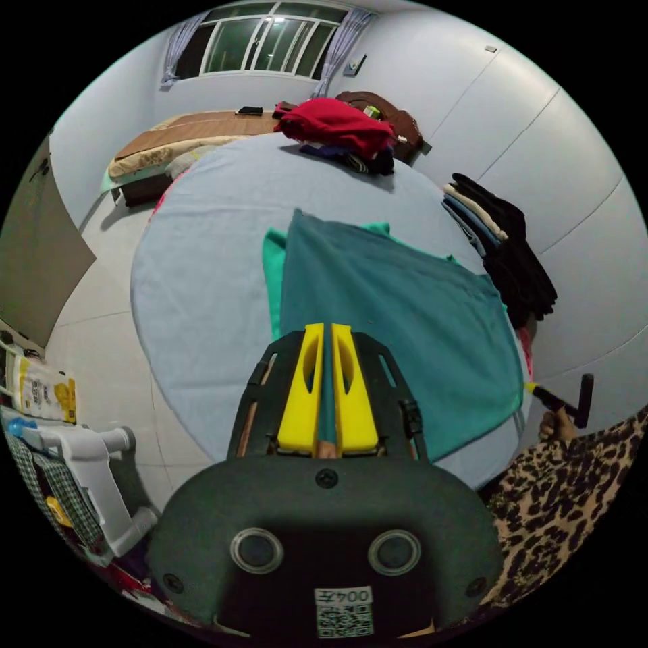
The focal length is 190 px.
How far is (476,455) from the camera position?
221 mm

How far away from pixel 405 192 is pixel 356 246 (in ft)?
1.383

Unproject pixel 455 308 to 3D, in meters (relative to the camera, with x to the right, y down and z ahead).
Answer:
(0.230, -0.041, 0.293)

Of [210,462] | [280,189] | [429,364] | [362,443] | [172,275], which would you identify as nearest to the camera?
[362,443]

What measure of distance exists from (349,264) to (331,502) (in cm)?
24.2

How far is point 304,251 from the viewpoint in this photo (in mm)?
216

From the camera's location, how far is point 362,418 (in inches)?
2.72

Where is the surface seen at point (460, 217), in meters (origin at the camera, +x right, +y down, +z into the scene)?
(0.490, -0.423, 0.525)

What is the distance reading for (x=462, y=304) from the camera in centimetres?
30.9

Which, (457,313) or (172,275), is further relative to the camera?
(457,313)

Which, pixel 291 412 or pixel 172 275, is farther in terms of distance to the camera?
pixel 172 275

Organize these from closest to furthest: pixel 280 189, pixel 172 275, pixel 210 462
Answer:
pixel 210 462 → pixel 172 275 → pixel 280 189

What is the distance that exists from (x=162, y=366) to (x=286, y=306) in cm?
14.4

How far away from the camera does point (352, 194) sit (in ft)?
1.161

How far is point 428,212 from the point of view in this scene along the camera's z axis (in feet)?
1.532

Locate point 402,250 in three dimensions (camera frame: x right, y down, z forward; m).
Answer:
(0.132, -0.143, 0.302)

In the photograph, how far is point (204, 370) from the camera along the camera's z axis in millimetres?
159

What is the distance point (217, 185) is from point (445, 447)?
1.774 ft

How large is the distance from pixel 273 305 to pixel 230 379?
89 millimetres

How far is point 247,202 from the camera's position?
0.251 m

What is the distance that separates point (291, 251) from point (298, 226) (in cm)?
4.9

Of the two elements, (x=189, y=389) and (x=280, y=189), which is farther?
(x=280, y=189)

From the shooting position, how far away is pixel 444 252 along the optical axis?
0.394m
